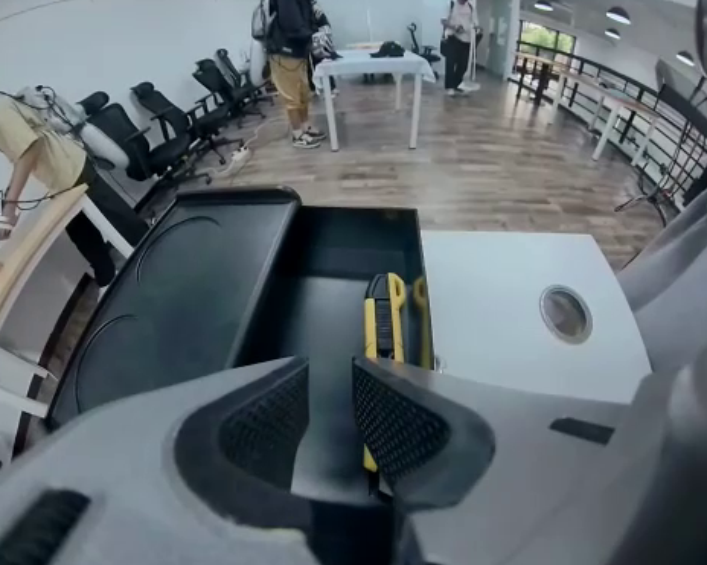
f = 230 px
How far away does the spot at pixel (223,133) sit from the point where this was shot?
Answer:
2.47 meters
what is distance of the spot at pixel (329,201) to the camera
Answer:
1.53 meters
Not the pixel distance, the real one: how far is the spot at pixel (291,177) from the spot at pixel (276,134)?
Answer:
1.07 meters
Say whether the spot at pixel (250,137) sits closer to the lens than the spot at pixel (291,177) does.
Answer:
no
